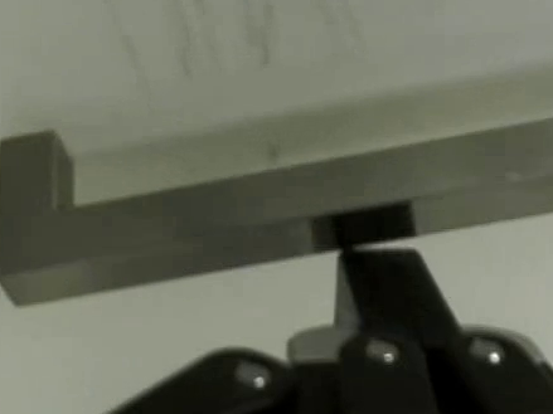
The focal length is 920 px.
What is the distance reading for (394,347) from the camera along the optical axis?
5.08 inches

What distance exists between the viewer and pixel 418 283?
15.2 centimetres

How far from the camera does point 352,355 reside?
0.418ft

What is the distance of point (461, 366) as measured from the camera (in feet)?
0.413

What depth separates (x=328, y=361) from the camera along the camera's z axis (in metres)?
0.137

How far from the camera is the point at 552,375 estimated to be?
0.415 ft

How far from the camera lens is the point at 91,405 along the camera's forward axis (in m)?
0.242
